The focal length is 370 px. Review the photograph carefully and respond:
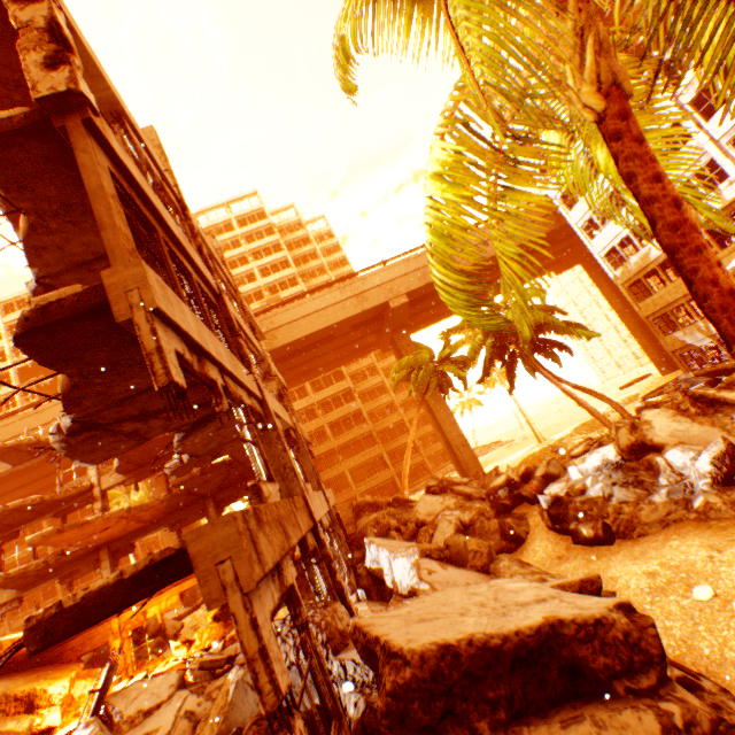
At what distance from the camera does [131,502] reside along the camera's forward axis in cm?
3362

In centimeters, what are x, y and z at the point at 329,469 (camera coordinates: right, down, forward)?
(-453, 1197, 4328)

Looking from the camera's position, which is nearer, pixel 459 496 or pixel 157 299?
pixel 157 299

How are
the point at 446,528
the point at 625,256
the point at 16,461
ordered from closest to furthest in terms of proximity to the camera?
the point at 446,528
the point at 16,461
the point at 625,256

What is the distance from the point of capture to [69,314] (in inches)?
157

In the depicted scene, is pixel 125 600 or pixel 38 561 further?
pixel 38 561

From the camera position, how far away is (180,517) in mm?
17438

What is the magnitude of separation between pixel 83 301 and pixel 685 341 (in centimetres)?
3292

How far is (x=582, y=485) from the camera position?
34.4 feet

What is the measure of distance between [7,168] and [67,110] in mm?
1202

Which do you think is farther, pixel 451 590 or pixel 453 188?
pixel 451 590

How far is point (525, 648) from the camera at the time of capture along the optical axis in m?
3.99

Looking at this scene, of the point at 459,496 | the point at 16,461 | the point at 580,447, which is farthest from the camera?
the point at 16,461

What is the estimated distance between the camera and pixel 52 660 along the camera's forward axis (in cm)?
1526

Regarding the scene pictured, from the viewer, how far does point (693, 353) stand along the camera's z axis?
112 ft

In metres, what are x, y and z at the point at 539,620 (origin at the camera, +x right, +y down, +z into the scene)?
(1.92, 2.83, 4.11)

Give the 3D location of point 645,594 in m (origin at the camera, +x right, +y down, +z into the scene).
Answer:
(4.54, 3.70, 5.99)

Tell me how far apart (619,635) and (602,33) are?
561 centimetres

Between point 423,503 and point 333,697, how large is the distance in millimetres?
11367

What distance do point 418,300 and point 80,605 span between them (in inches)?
1313

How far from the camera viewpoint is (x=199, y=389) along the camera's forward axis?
7.21m

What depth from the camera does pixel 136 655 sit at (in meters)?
16.8

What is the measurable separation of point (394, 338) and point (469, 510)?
73.9ft
